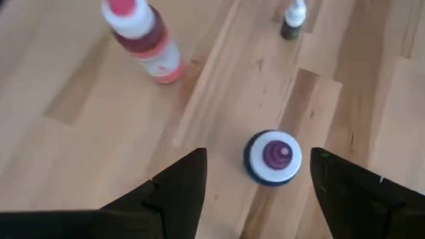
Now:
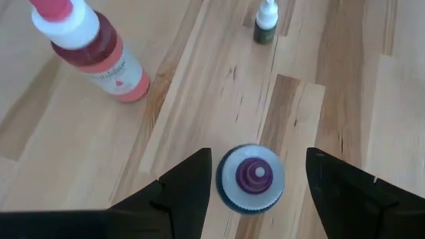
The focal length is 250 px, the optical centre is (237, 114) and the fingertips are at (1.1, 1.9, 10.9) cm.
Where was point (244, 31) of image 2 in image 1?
[272, 26]
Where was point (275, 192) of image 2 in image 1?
[293, 169]
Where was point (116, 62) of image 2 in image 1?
[162, 51]
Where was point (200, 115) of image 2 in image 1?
[227, 100]
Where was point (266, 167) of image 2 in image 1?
[289, 148]
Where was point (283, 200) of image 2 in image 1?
[296, 180]
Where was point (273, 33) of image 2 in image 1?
[299, 30]
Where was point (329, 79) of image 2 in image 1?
[347, 77]
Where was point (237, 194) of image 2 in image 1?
[262, 169]
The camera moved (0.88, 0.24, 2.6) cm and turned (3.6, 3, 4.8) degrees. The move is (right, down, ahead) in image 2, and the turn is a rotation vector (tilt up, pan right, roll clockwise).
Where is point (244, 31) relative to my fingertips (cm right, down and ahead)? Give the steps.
Same point in image 1: (272, 26)
Lens distortion: small
Corrected for the turn = (272, 26) rotated by (-3.6, -3, -4.8) degrees = (252, 42)
Shift in y = 42 - 31 = 11 px
Pixels from centre = 42 - 114 = -72 px
Depth = (focal length * move down - pixels from centre * move ahead) / shift = (250 * 0.24 - (-72) * 2.6) / 11 = (60 - (-187.2)) / 11 = 247.2 / 11 = 22.5 cm
Right of the camera = (x - centre x) * depth / focal length = (244 - 237) * 22.5 / 250 = 0.6 cm
Down from the camera = (y - centre y) * depth / focal length = (31 - 114) * 22.5 / 250 = -7.5 cm
From the fingertips = (right, down, depth) - fingertips = (0.6, -7.5, 22.5) - (1.1, 1.9, 10.9) = (-0.5, -9.4, 11.6) cm
Is that point where the fingertips would close? no
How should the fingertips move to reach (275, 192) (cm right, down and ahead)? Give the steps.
Same point in image 1: (293, 169)
Lens distortion: small, but there's too little parallax to triangulate reliably
Depth by eye ~ 10.4 cm
Right of the camera = (x - centre x) * depth / focal length = (275 - 237) * 10.4 / 250 = 1.6 cm
Down from the camera = (y - centre y) * depth / focal length = (192 - 114) * 10.4 / 250 = 3.2 cm
From the fingertips = (right, down, depth) - fingertips = (1.6, 3.2, 10.4) - (1.1, 1.9, 10.9) = (0.5, 1.3, -0.5) cm
Is that point where the fingertips would close? maybe
